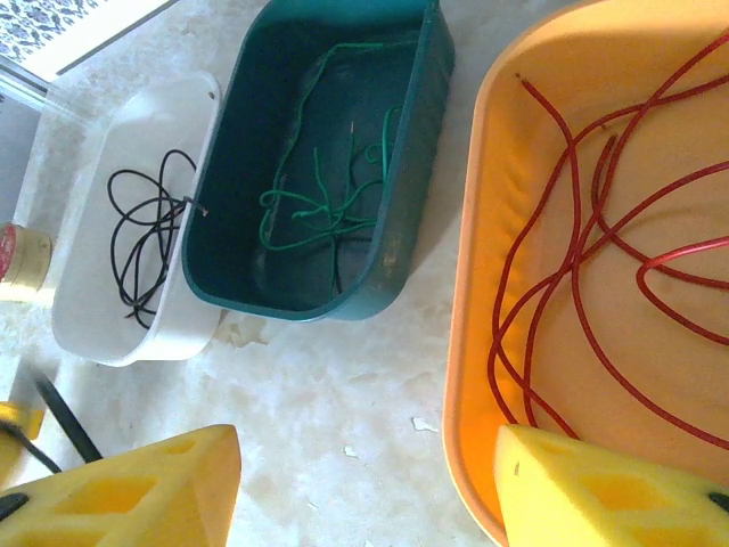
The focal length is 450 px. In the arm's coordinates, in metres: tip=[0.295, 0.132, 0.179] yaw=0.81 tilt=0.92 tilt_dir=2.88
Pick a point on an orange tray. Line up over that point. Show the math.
Orange tray: at (598, 57)
Where the gripper would land: (536, 436)
Error right in the image ≈ 0.060 m
Error up in the image ≈ 0.180 m
Image right, in the arm's axes = (cos(yaw), sin(yaw)) = (cos(0.81), sin(0.81)) = (0.689, 0.724)
Image up, in the arm's axes = (-sin(yaw), cos(yaw)) = (-0.724, 0.689)
Move = error right * image right + error up * image up = 0.060 * (0.689, 0.724) + 0.180 * (-0.724, 0.689) = (-0.089, 0.167) m
New position = tip + move = (0.295, 0.132) + (-0.089, 0.167) = (0.206, 0.299) m
Distance to move = sqrt((-0.089)^2 + 0.167^2) = 0.189 m
Lined up before the move (within 0.02 m)? 0.189 >= 0.02, so no
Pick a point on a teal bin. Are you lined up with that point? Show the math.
Teal bin: at (317, 168)
Where the gripper would land: (536, 436)
Error right in the image ≈ -0.139 m
Error up in the image ≈ 0.197 m
Image right, in the arm's axes = (cos(yaw), sin(yaw)) = (cos(0.81), sin(0.81)) = (0.689, 0.724)
Image up, in the arm's axes = (-sin(yaw), cos(yaw)) = (-0.724, 0.689)
Move = error right * image right + error up * image up = -0.139 * (0.689, 0.724) + 0.197 * (-0.724, 0.689) = (-0.238, 0.035) m
New position = tip + move = (0.295, 0.132) + (-0.238, 0.035) = (0.057, 0.167) m
Distance to move = sqrt((-0.238)^2 + 0.035^2) = 0.241 m
Lined up (within 0.02 m)? 0.241 >= 0.02, so no
